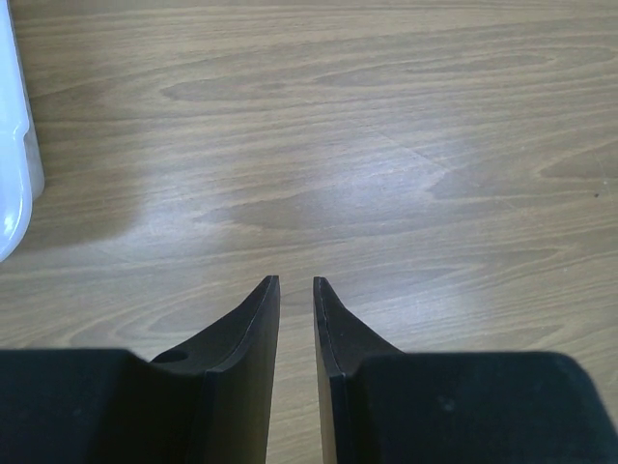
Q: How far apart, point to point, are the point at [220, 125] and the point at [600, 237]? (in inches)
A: ~14.0in
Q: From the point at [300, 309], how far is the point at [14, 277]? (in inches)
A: Roughly 8.2in.
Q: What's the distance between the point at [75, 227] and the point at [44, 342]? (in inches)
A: That's roughly 3.5in.
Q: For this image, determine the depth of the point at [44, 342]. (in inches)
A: I'd say 10.8in.
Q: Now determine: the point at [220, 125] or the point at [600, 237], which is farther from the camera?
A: the point at [600, 237]
